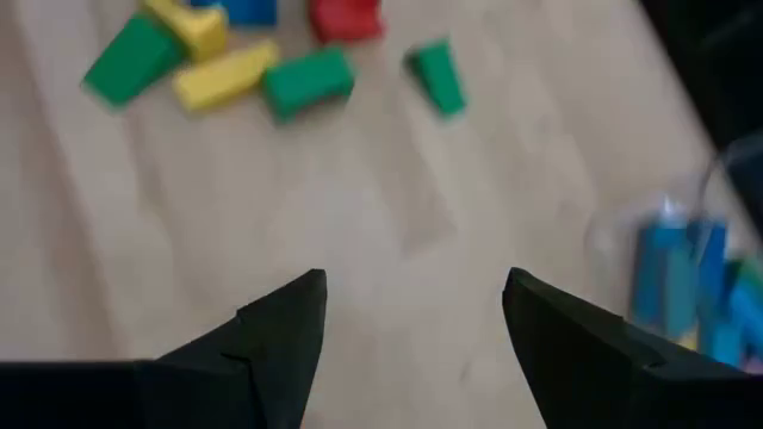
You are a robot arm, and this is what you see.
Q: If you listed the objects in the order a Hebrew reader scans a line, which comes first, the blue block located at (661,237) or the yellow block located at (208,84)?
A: the blue block
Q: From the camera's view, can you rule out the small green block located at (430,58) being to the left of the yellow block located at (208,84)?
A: yes
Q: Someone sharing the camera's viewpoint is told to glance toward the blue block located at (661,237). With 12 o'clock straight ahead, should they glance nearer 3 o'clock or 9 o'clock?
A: 3 o'clock
